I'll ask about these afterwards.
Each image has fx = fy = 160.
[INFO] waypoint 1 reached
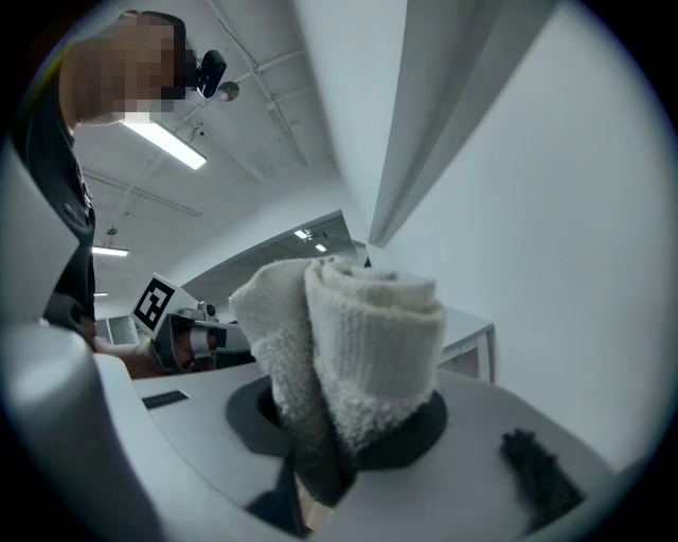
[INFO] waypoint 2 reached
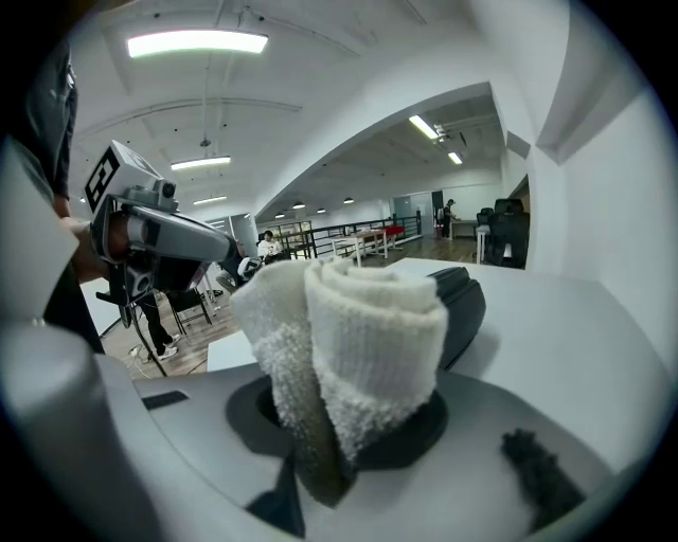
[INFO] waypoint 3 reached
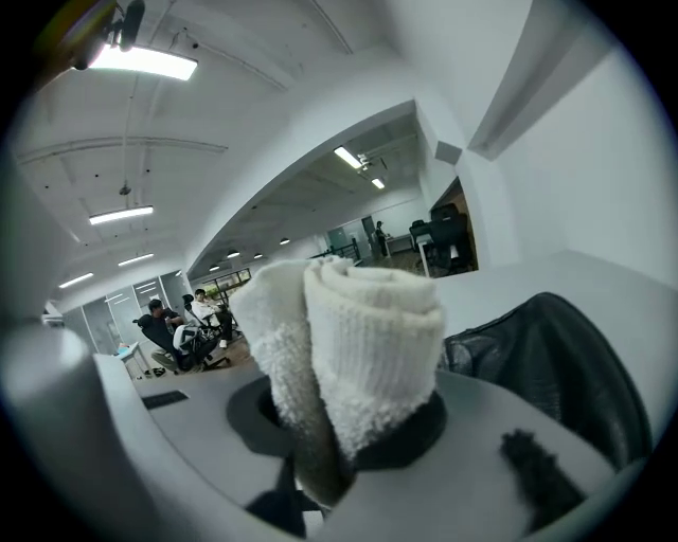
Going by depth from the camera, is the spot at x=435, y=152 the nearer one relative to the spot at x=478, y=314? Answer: No.
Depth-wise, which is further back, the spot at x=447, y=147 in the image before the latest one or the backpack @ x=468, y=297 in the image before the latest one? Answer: The spot at x=447, y=147 in the image before the latest one.
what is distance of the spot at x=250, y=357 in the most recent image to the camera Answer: 194 cm.
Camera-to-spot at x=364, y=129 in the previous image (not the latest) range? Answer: 152 cm.
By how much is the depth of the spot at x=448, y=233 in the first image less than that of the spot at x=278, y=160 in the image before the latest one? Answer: 280 cm.
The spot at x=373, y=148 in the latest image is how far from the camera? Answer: 279 cm.
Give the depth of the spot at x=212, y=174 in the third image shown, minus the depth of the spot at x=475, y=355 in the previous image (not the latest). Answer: 222 cm.
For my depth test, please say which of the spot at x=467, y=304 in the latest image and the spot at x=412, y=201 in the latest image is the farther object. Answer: The spot at x=412, y=201 in the latest image.
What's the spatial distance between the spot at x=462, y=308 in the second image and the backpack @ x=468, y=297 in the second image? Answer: 3 cm.
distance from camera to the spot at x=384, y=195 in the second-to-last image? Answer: 500 cm.
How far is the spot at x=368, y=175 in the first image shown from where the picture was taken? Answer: 88 cm.
